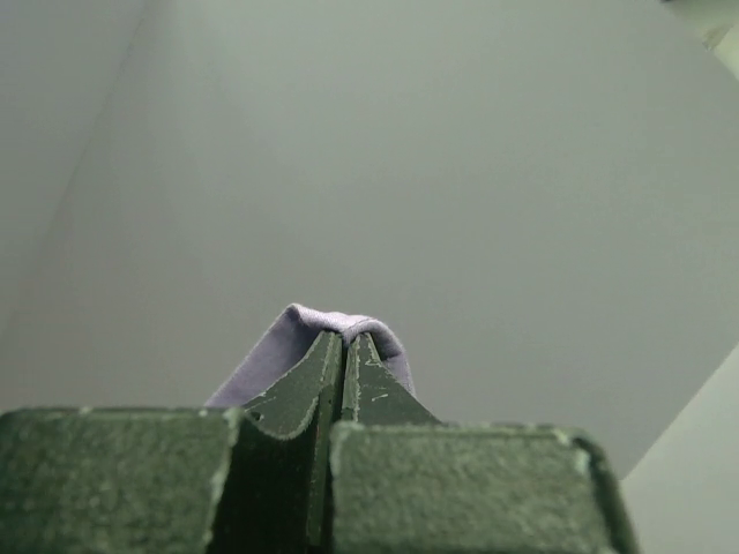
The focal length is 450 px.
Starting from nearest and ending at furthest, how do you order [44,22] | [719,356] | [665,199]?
[44,22]
[665,199]
[719,356]

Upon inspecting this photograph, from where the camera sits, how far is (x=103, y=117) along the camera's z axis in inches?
24.16

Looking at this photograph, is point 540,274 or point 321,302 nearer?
point 540,274

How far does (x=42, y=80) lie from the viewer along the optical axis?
488mm

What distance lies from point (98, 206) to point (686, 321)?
88.2 cm

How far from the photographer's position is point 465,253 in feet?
2.155

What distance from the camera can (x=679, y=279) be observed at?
64.3 centimetres

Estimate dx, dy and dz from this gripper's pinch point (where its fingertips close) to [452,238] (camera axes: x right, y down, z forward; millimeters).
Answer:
(127, -78, 505)

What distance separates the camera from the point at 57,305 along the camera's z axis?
2.264 ft

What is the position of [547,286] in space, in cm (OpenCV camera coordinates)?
(26.2, 1.0, 65.5)

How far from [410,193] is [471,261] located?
13.3 centimetres

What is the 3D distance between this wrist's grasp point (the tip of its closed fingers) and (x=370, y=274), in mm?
573

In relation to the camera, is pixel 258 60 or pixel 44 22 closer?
pixel 44 22

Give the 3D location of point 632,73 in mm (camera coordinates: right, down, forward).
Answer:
(339, -265, 573)

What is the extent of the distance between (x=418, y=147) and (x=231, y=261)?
331 millimetres

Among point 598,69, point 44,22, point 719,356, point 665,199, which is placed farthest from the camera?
point 719,356

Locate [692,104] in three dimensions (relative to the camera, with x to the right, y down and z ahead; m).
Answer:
(0.423, -0.229, 0.583)

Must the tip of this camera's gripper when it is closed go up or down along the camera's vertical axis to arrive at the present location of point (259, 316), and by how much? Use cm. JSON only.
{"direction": "down", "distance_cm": 4.2}

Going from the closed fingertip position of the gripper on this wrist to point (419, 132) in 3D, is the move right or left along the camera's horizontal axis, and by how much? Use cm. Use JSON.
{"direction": "right", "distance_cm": 7.8}

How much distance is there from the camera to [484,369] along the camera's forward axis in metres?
0.696

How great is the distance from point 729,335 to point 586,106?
0.413 m

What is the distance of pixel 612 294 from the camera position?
65.3 cm

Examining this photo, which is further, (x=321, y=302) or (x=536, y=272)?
(x=321, y=302)

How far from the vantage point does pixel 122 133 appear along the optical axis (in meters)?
0.625

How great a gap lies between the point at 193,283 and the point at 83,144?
24.2 cm

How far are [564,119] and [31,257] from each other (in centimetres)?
77.1

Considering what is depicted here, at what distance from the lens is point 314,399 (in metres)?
0.085
